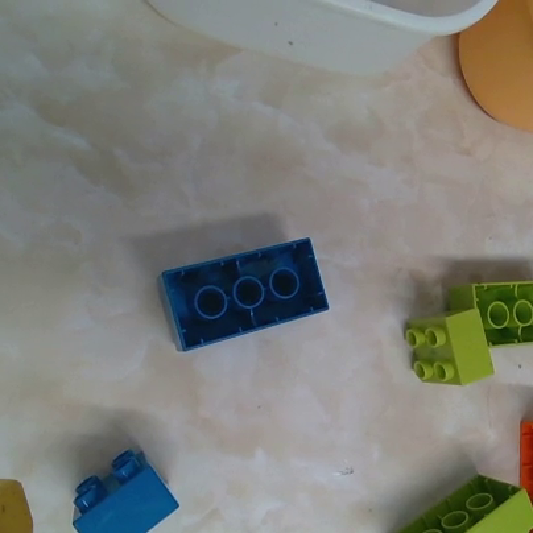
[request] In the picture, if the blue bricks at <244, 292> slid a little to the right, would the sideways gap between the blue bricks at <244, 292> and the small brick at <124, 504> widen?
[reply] yes
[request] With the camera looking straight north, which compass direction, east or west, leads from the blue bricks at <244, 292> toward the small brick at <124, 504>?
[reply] west
